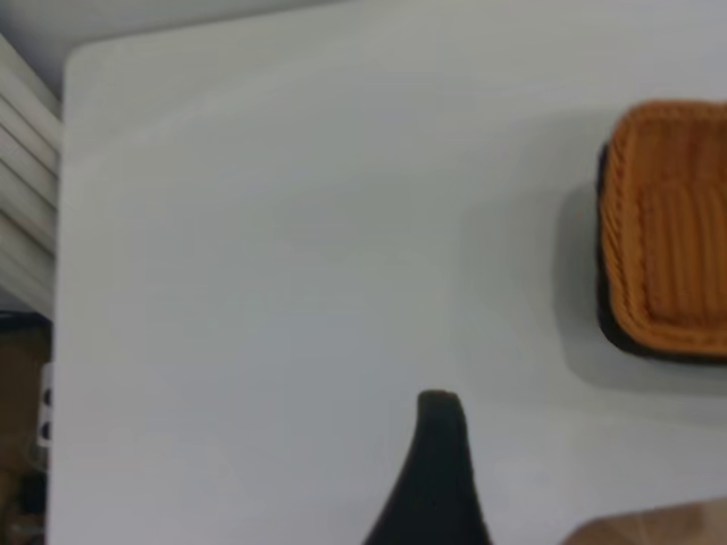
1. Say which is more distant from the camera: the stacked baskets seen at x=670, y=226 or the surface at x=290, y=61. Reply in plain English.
The surface at x=290, y=61, I'd say.
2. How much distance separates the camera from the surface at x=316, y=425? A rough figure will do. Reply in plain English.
I'd say 62 cm.
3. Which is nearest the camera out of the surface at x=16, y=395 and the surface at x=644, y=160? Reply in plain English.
The surface at x=644, y=160 is in front.
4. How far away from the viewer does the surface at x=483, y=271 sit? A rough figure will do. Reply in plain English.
Approximately 66 cm.
